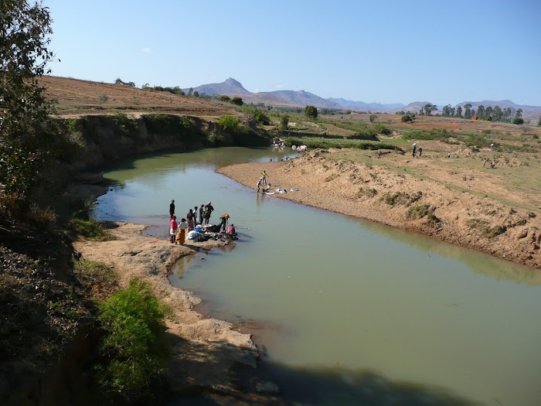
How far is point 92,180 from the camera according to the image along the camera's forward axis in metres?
24.8

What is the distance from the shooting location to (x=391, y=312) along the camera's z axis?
1221 centimetres

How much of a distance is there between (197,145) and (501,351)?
40.4 metres

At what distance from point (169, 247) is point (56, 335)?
8.76 meters

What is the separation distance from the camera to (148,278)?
41.4ft

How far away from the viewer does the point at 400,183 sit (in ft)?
80.3

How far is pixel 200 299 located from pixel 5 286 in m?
6.35

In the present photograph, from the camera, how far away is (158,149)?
41906 millimetres

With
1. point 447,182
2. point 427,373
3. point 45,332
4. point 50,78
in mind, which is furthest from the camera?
point 50,78

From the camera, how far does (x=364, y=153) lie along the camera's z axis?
3550 cm

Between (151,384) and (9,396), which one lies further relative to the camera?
(151,384)

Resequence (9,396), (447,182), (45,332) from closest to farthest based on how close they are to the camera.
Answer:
(9,396) < (45,332) < (447,182)

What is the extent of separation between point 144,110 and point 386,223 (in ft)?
117

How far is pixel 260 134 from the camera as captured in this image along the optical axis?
5400 cm

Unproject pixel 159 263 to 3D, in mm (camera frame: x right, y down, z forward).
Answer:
(-3948, 2146, 13750)

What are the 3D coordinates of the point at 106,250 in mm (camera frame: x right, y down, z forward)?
(-5781, 1687, 13594)

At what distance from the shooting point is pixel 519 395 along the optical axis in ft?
29.7

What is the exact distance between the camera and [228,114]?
59281 mm

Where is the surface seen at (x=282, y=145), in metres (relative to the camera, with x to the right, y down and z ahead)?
(1.62, -7.86, 52.38)

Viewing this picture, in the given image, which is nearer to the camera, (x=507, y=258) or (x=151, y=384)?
(x=151, y=384)

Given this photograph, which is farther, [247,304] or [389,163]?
[389,163]

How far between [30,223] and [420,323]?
10.8 metres

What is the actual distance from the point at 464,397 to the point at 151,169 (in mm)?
28688
